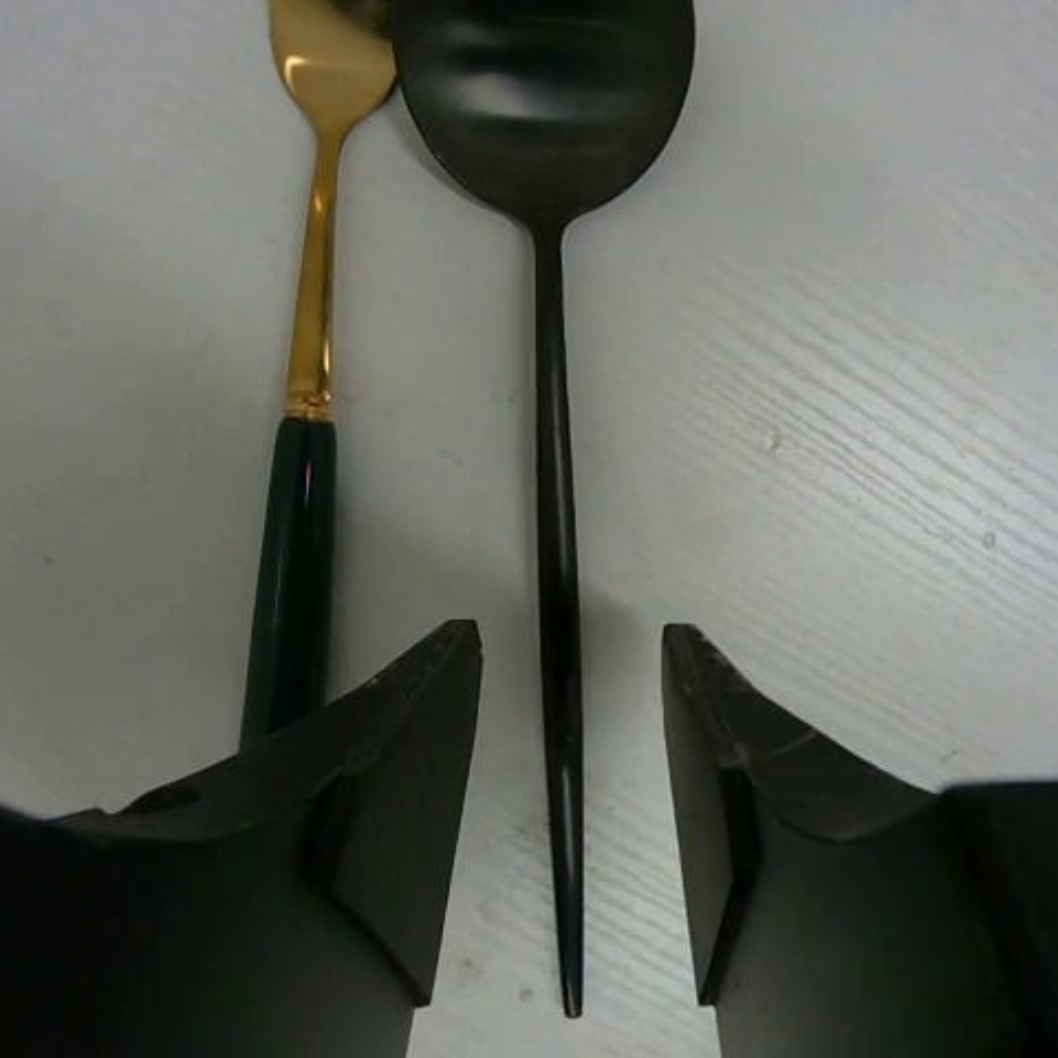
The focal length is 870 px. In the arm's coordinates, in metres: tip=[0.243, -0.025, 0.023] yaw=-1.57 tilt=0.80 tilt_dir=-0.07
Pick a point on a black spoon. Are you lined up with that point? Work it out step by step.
Black spoon: pixel (545, 89)
Where the gripper would land if it went straight down: (579, 621)
Error right in the picture ≈ -0.006 m
Error up in the picture ≈ 0.091 m
Picture right, in the arm's axes = (cos(yaw), sin(yaw)) = (cos(-1.57), sin(-1.57)) = (0.001, -1.000)
Picture up, in the arm's axes = (-sin(yaw), cos(yaw)) = (1.000, 0.001)
Move = error right × picture right + error up × picture up = -0.006 × (0.001, -1.000) + 0.091 × (1.000, 0.001) = (0.091, 0.006) m
Goal = tip + move = (0.243, -0.025) + (0.091, 0.006) = (0.334, -0.019) m
Length of the move = √(0.091² + 0.006²) = 0.091 m
Lined up (within 0.02 m)? 0.091 ≥ 0.02, so no
